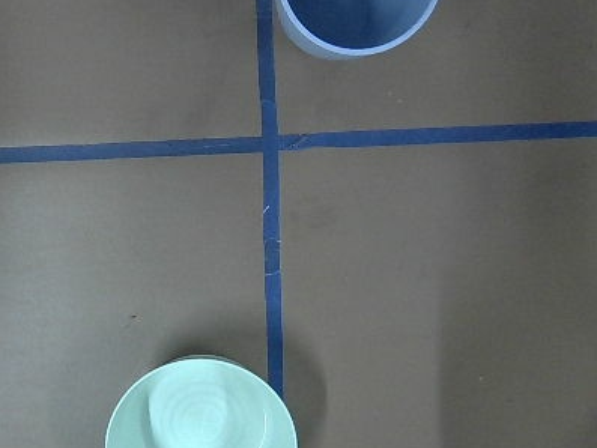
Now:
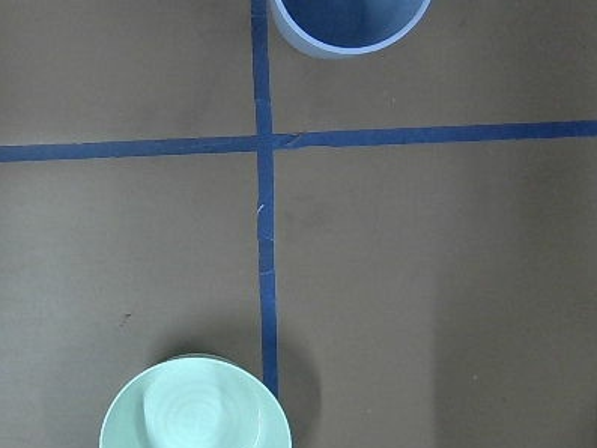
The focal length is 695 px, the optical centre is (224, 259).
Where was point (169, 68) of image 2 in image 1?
[174, 69]
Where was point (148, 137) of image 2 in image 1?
[153, 138]
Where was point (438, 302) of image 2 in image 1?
[444, 304]
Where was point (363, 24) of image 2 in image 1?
[369, 25]
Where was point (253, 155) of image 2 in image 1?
[258, 156]
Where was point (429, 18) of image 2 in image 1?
[435, 19]
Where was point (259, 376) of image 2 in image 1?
[265, 377]
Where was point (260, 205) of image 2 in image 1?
[266, 206]
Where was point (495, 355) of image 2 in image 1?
[501, 356]
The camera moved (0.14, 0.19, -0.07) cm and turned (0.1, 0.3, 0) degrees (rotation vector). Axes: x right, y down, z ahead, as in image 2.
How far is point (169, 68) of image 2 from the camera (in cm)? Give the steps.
In image 1: (174, 69)
Lens distortion: small
Without the rotation = (174, 69) rotated by (-0.1, -0.3, 0) degrees = (170, 70)
Parallax in y = 70 - 68 = 2 px, too small to triangulate
Depth by eye ≈ 43.3 cm
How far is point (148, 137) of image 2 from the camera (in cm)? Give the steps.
In image 1: (153, 138)
Lens distortion: small
Without the rotation = (153, 138) rotated by (-0.1, -0.3, 0) degrees = (149, 139)
Parallax in y = 139 - 137 = 2 px, too small to triangulate
Depth by eye ≈ 44.1 cm
